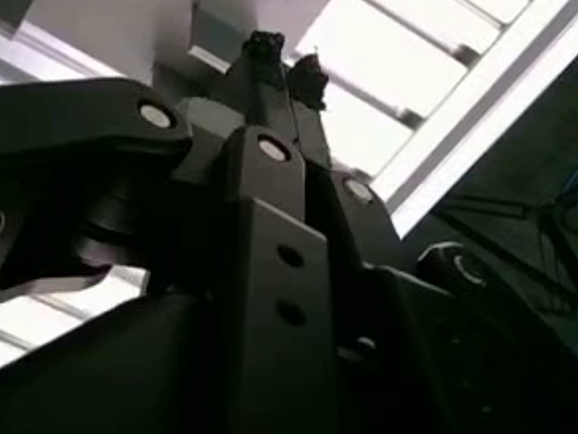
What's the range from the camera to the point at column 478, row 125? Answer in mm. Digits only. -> 387
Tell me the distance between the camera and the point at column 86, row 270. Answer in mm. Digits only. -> 111
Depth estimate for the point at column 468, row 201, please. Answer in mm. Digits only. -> 1417
